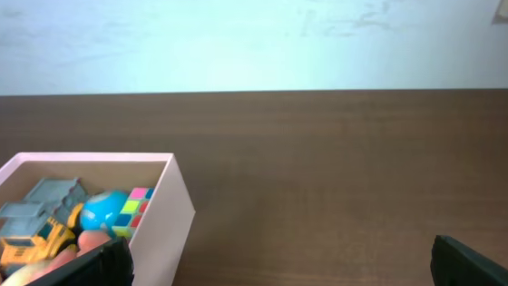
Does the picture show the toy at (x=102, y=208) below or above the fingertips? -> above
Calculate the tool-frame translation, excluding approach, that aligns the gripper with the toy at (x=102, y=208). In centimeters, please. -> left: 19.2 centimeters, then down: 12.7 centimeters
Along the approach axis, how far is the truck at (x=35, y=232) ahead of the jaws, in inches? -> 6.3 inches
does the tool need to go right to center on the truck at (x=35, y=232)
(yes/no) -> no
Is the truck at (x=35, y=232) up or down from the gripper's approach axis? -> down
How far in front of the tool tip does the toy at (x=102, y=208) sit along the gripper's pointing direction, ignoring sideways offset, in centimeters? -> 19.3 centimeters
